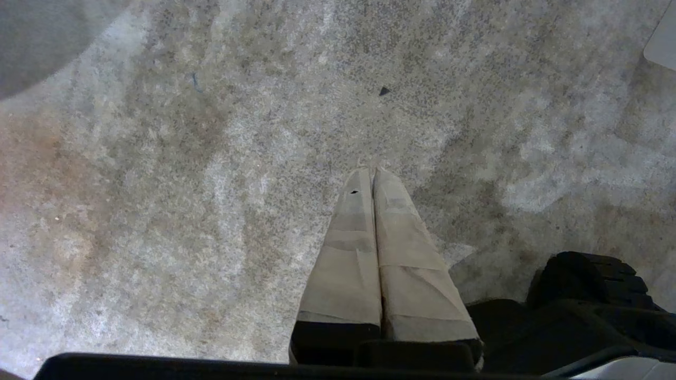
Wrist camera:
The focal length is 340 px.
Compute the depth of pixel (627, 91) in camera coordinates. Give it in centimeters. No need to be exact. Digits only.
44
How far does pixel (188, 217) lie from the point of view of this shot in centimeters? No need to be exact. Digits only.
51
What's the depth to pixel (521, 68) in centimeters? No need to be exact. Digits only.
44
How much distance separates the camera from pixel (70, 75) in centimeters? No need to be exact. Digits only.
46
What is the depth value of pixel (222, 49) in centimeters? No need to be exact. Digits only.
44
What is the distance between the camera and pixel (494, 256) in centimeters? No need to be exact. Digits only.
51
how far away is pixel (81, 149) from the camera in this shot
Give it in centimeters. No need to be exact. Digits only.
49
